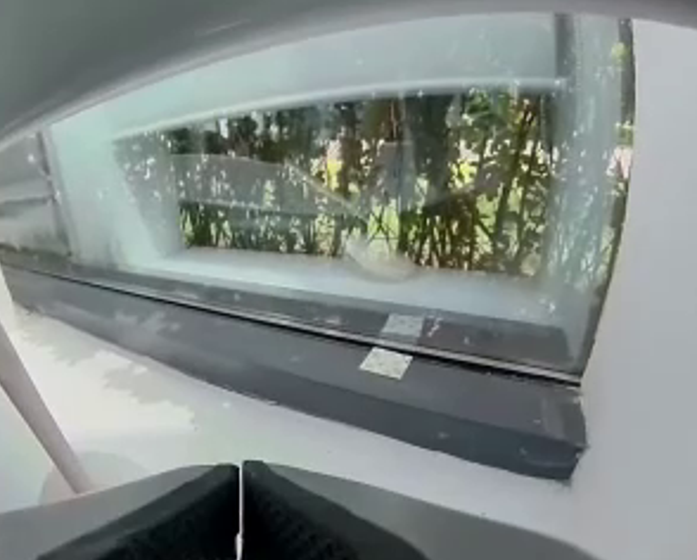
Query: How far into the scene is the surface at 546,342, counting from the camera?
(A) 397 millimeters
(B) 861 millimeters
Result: A
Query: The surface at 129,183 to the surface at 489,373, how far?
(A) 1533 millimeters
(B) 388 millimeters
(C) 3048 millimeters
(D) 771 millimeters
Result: D
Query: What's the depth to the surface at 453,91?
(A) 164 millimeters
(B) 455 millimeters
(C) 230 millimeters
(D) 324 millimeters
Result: B
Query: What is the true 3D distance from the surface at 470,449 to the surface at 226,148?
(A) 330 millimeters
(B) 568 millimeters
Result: B
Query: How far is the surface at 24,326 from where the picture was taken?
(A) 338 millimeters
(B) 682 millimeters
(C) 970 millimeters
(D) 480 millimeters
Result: D
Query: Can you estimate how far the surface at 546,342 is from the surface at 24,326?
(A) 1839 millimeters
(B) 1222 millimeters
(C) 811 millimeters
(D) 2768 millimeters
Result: C
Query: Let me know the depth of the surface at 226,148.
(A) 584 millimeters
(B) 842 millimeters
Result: A
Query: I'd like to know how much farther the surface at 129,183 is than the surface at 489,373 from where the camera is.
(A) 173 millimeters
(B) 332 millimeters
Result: B
